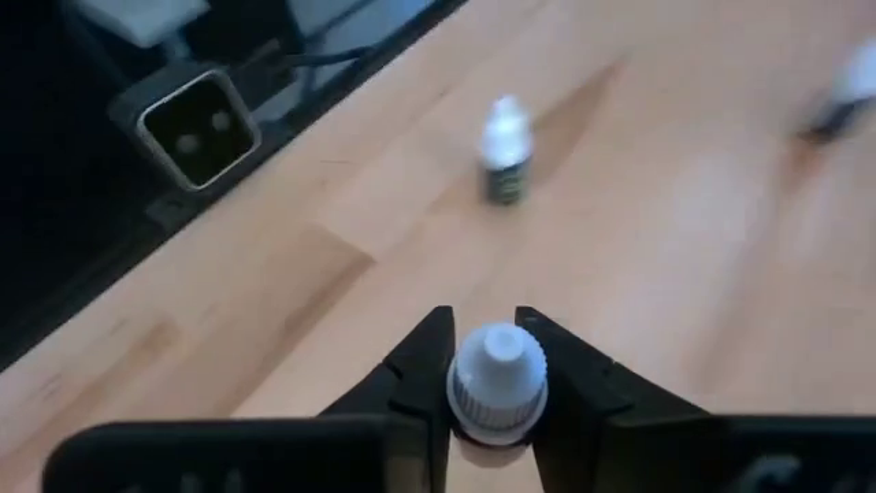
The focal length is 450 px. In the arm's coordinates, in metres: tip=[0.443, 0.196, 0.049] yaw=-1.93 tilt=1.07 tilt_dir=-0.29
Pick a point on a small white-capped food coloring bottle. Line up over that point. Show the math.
Small white-capped food coloring bottle: at (498, 380)
Going straight down, the gripper lands at: (495, 405)
Gap right in the image: about 0.001 m
Gap up in the image: about -0.026 m (measured in the arm's xy plane; from this camera angle, the point appears above the landing spot)
Image right, in the arm's axes = (cos(yaw), sin(yaw)) = (cos(-1.93), sin(-1.93)) = (-0.352, -0.936)
Image up, in the arm's axes = (-sin(yaw), cos(yaw)) = (0.936, -0.352)
Move = gap right * image right + gap up * image up = 0.001 * (-0.352, -0.936) + (-0.026) * (0.936, -0.352) = (-0.025, 0.008) m
New position = tip + move = (0.443, 0.196) + (-0.025, 0.008) = (0.418, 0.204) m
Distance to move = sqrt((-0.025)^2 + 0.008^2) = 0.026 m
Lined up already (within 0.02 m)? 0.026 >= 0.02, so no
